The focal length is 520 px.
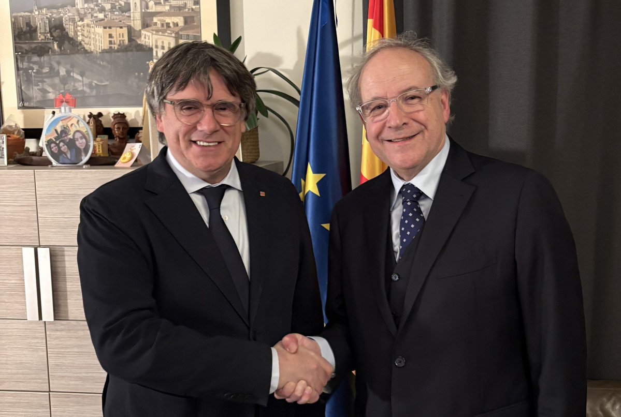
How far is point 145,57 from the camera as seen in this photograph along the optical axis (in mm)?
2639

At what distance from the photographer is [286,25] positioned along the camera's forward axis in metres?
2.64

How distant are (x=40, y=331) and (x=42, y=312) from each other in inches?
3.8

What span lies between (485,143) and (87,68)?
2012 millimetres

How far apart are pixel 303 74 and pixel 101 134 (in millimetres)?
1078

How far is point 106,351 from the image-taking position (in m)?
1.29

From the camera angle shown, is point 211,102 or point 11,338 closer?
point 211,102

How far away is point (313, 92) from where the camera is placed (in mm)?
2383

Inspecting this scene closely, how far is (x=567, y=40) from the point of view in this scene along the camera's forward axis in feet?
7.41

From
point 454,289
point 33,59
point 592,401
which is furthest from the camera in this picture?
point 33,59

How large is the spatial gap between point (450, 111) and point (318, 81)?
0.63m

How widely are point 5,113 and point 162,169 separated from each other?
5.87 feet

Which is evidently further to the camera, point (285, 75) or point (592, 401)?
point (285, 75)

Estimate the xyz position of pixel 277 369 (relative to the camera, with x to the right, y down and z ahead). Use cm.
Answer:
(-9, 42, 134)

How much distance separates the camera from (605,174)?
2301mm

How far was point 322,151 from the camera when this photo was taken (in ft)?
7.85

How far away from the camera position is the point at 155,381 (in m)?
1.27

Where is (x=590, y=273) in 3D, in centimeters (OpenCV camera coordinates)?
(127, 29, 234)

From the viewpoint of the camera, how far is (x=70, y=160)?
2.31 metres

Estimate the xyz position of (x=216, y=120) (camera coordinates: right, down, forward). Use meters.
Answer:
(-0.26, -0.24, 1.42)

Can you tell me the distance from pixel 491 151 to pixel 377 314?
1272mm

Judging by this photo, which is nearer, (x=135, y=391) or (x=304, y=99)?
(x=135, y=391)

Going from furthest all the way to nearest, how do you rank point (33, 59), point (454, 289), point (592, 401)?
point (33, 59), point (592, 401), point (454, 289)
